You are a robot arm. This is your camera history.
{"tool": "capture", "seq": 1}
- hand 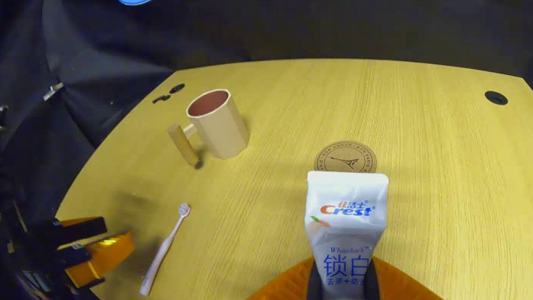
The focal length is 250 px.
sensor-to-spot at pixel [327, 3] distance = 17 inches
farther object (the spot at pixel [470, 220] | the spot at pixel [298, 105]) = the spot at pixel [298, 105]
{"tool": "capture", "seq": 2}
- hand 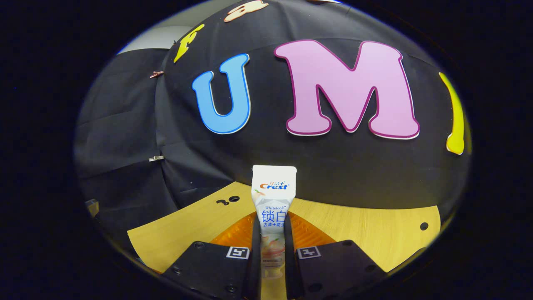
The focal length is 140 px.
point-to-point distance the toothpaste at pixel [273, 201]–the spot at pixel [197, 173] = 30 inches
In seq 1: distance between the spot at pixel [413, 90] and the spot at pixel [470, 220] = 13 inches
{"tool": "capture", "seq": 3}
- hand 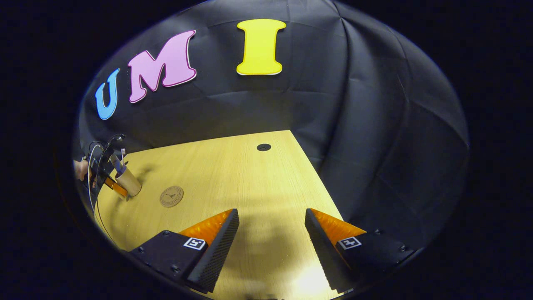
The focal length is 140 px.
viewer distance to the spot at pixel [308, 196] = 12 inches
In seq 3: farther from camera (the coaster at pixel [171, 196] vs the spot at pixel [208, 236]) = the coaster at pixel [171, 196]
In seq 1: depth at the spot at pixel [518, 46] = 11 inches
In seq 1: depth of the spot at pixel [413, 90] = 17 inches
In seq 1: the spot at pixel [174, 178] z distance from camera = 17 inches
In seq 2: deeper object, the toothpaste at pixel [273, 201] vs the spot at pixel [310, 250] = the toothpaste at pixel [273, 201]
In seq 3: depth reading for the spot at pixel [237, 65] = 15 inches
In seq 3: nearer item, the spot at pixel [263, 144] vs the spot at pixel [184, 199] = the spot at pixel [184, 199]
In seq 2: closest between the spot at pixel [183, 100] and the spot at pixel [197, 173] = the spot at pixel [183, 100]
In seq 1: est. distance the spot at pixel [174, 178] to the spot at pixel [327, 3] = 20 inches
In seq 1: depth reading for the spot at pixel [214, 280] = 11 inches
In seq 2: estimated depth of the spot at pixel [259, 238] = 3 inches
